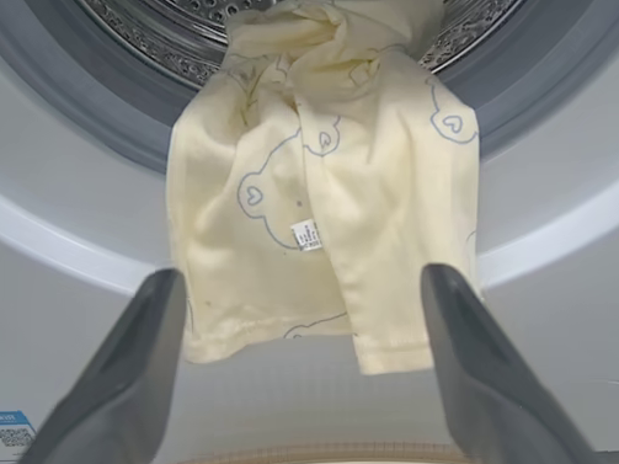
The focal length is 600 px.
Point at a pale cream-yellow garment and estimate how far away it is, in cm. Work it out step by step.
Location: (324, 179)
Opposite edges: (166, 173), (479, 173)
Apparent span = 479 - 166 = 313 px
True span ≈ 15.3 cm
Depth = focal length * true span / apparent span = 600 * 15.3 / 313 = 29.3 cm
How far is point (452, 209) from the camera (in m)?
0.286
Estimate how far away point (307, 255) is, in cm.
30.5
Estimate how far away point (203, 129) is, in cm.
28.9
